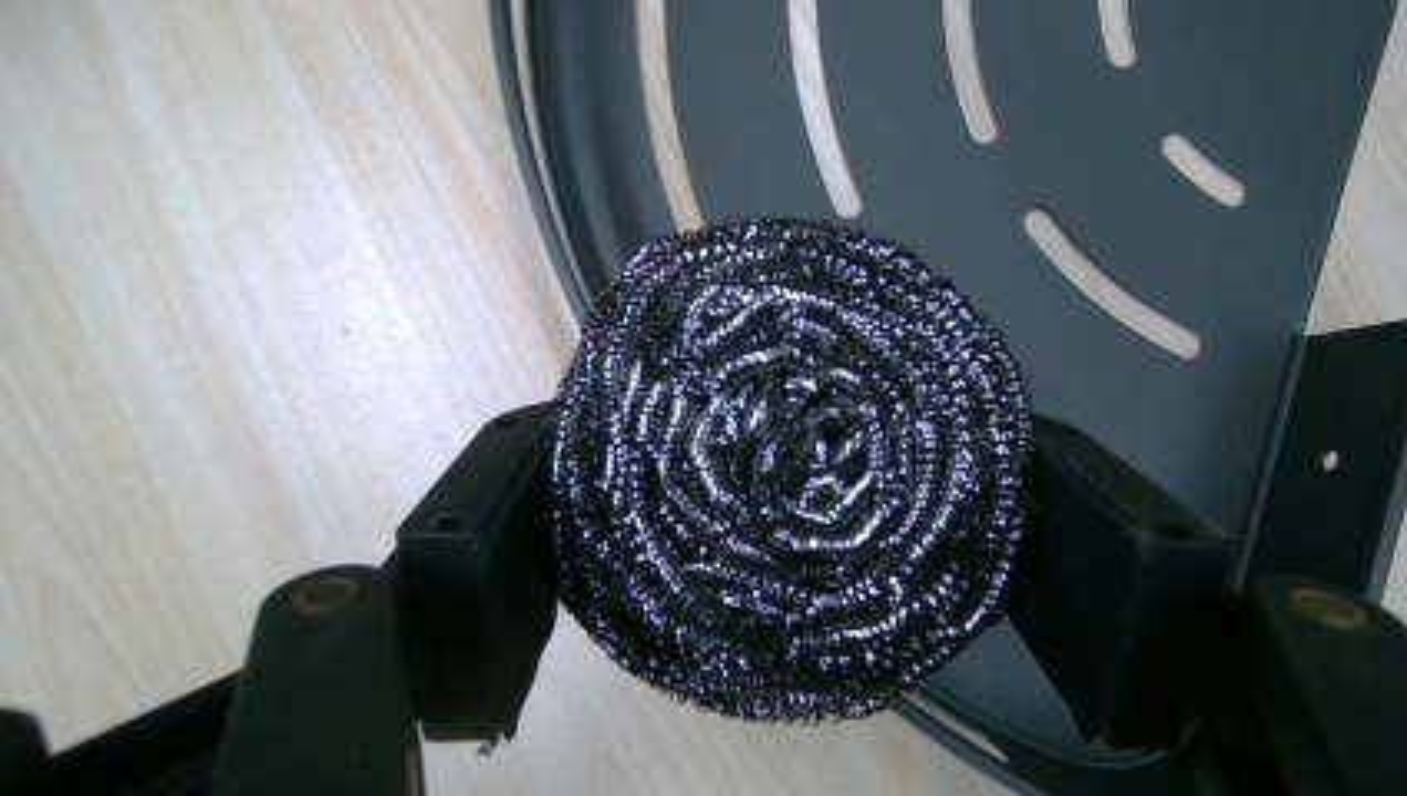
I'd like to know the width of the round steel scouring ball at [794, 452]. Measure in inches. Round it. about 2 inches
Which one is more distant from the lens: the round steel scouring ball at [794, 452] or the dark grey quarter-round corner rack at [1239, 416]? the dark grey quarter-round corner rack
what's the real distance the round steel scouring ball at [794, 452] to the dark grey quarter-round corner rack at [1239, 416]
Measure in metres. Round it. about 0.18 metres
